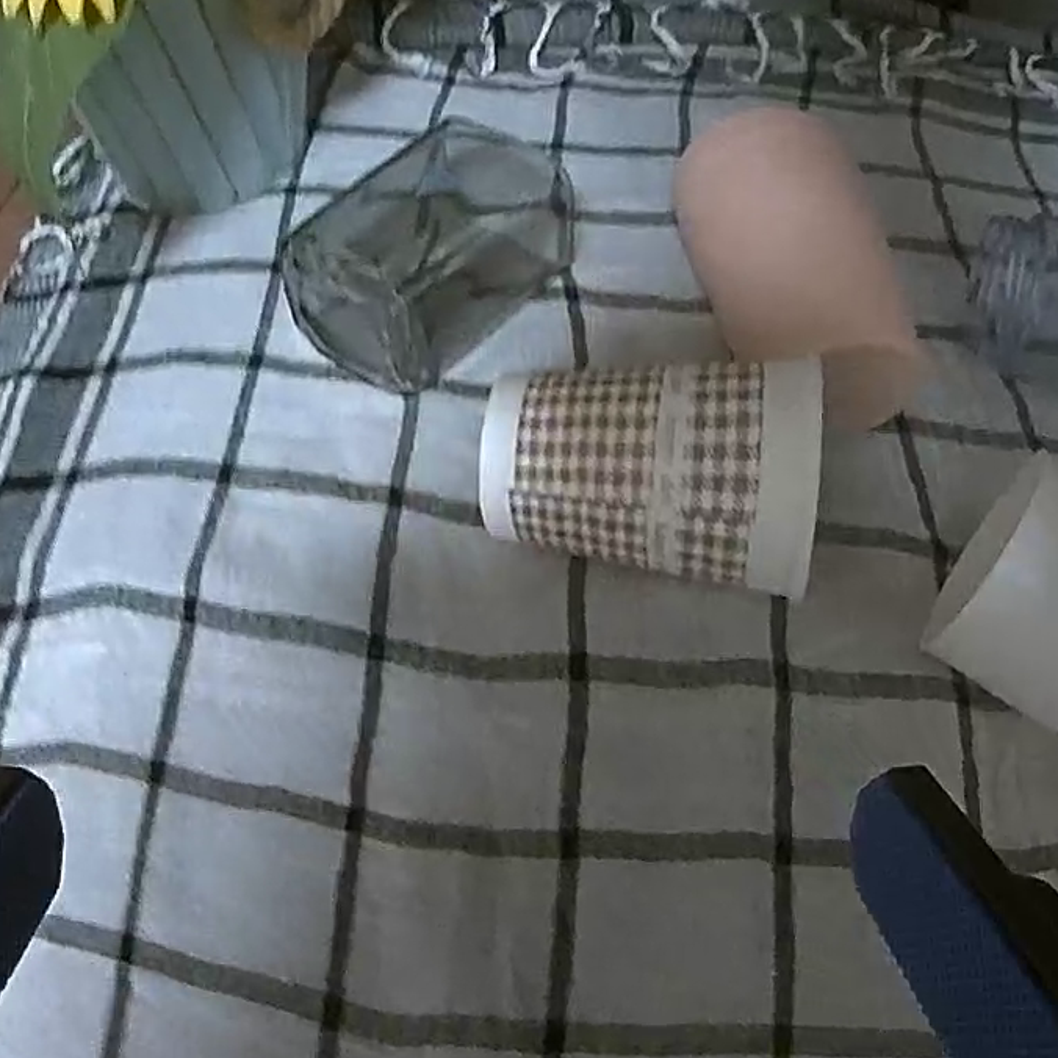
Not the length, the width: how wide is the checkered paper cup seen at (687, 471) (cm)?
Answer: 5.5 centimetres.
How long is the checkered paper cup seen at (687, 471) from one end to the other (cm)?
Answer: 9.2 centimetres.
Give an estimate of the distance between the pink cup seen at (775, 216) and the checkered paper cup seen at (687, 471). I need it in cm.
Answer: 11.2 centimetres.
Where along the depth axis is the pink cup seen at (775, 216), counting from the camera (cm)?
Answer: 30.0 centimetres.
